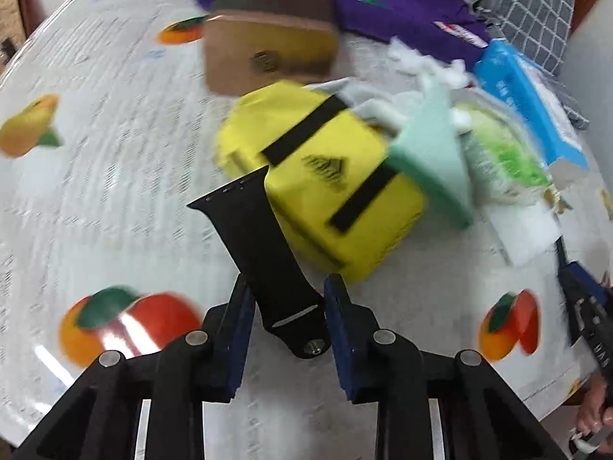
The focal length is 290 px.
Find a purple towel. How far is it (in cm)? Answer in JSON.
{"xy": [394, 4], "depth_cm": 30.3}
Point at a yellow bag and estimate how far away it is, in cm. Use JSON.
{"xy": [342, 207], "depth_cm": 13.8}
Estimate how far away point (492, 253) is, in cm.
17.2
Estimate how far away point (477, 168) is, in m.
0.15
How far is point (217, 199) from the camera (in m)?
0.11
